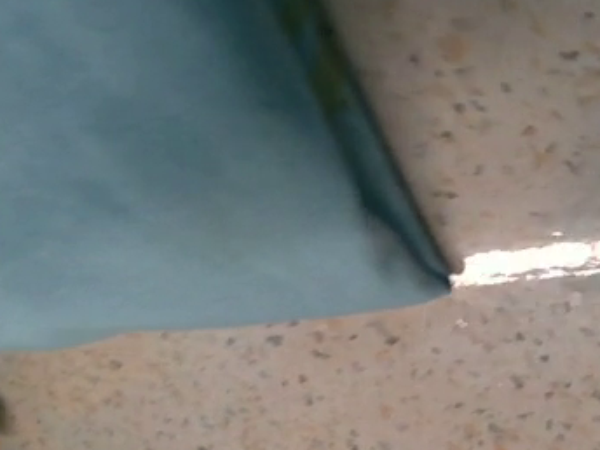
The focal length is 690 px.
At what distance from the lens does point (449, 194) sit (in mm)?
109

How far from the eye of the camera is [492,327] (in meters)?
0.119

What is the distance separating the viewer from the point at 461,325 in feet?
0.404

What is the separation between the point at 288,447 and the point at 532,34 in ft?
0.424

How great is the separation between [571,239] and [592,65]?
28 mm

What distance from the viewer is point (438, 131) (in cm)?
10.4

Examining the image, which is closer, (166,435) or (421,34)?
(421,34)

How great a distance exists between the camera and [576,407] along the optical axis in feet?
0.389

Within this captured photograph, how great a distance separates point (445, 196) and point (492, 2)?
0.105ft

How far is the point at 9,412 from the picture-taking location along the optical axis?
27.7 cm

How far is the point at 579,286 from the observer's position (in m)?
0.105

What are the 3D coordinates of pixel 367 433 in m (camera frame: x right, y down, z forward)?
(0.016, 0.049, 0.158)

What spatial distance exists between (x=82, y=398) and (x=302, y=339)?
4.49 inches

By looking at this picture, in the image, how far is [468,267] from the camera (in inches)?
4.52

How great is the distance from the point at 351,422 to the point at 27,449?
192mm

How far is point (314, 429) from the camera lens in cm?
16.9

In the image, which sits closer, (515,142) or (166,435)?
(515,142)

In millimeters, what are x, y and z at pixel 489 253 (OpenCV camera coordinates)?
(31, 5, 111)

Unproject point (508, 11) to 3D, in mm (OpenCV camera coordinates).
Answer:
(27, -28, 89)
